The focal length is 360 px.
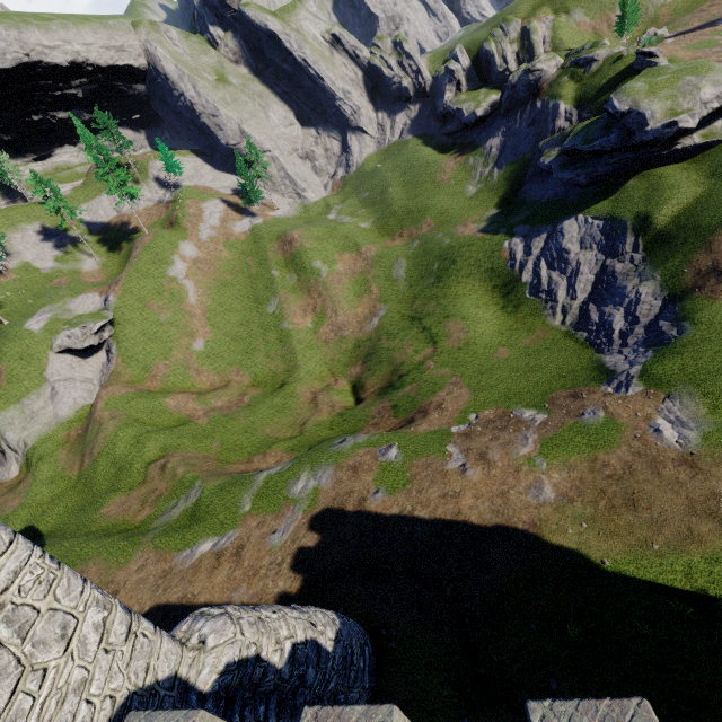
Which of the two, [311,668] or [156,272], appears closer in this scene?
[311,668]

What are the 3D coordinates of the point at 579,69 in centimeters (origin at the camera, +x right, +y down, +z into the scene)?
(2810, -3754, 4647)

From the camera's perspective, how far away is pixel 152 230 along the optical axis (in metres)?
58.0

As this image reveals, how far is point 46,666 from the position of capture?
18.9ft

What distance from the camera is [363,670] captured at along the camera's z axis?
1287cm

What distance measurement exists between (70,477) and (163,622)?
2369cm

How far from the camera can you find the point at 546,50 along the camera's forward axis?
183 feet

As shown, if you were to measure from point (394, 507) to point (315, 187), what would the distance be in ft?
219

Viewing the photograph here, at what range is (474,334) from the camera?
126ft

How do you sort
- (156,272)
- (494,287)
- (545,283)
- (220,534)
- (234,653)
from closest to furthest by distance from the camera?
(234,653), (220,534), (545,283), (494,287), (156,272)

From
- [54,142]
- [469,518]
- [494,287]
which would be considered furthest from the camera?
[54,142]

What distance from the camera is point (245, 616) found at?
10.1 metres

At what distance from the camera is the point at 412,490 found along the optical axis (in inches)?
891

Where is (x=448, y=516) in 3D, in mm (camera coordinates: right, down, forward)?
(4953, 8788, 20453)

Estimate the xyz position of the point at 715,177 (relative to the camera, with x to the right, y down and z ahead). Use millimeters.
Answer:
(30237, -15623, 30766)

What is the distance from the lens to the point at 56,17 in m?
60.3

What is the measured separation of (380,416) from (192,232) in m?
46.2

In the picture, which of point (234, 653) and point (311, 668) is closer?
point (234, 653)

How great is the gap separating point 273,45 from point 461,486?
83.0m

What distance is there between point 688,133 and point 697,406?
28335 millimetres

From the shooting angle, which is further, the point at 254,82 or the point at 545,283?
the point at 254,82

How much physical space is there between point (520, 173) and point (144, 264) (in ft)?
182

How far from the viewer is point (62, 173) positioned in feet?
215
